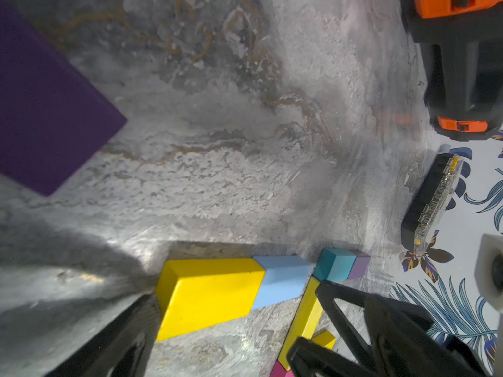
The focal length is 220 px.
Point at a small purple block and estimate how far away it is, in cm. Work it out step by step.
Position in the image: (362, 260)
Endpoints: (357, 278), (360, 251)
Apparent size = √((360 − 357)² + (278 − 251)²) = 27 px
Physical size ≈ 3.6 cm
Distance from the camera = focal length × physical size ÷ apparent size = 220 × 3.6 ÷ 27 = 29.3 cm
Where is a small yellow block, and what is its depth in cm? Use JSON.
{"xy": [326, 337], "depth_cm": 29.3}
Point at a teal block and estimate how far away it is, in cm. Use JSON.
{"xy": [336, 260], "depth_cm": 21.6}
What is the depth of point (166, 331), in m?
0.10
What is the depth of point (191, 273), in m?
0.10
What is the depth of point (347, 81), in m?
0.16
